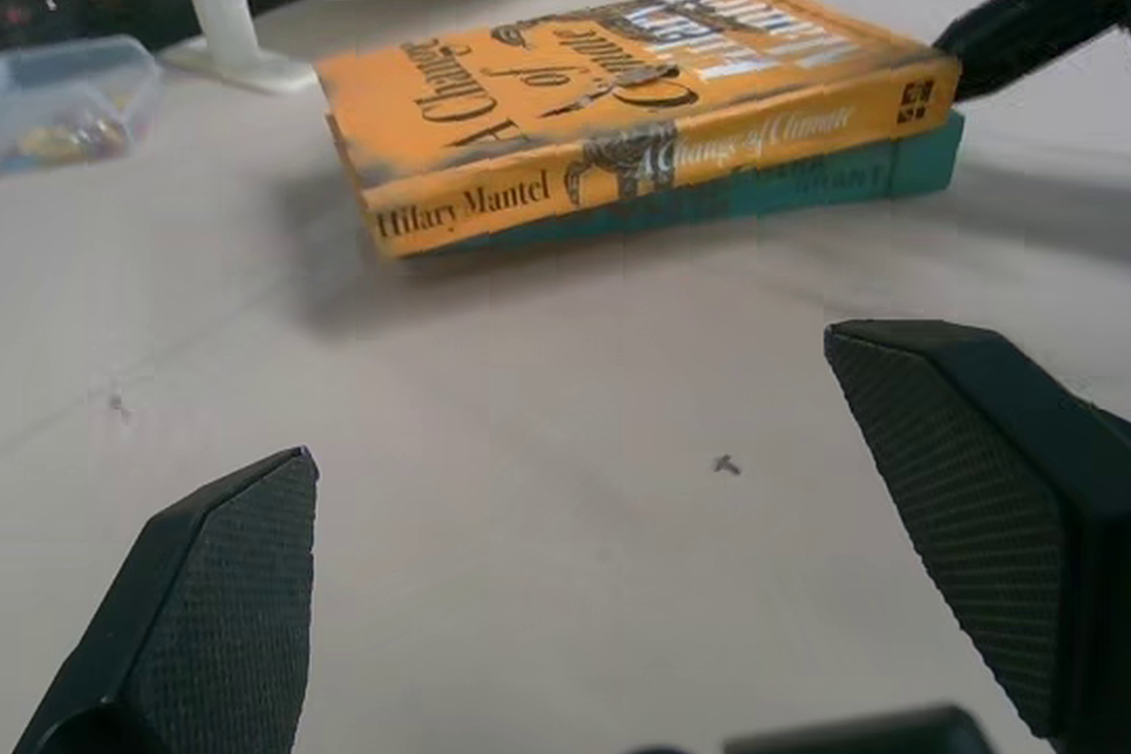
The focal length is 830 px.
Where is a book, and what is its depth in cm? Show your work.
Position in the image: (492, 130)
Edge pixels: (343, 162), (899, 36)
Span in the image = sqrt((899 - 343)**2 + (162 - 36)**2) = 570 px
Real span ~ 22.7 cm
Depth = focal length * real span / span in the image = 830 * 22.7 / 570 = 33.1 cm
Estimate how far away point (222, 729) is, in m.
0.073
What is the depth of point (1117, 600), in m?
0.062
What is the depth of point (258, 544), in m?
0.089
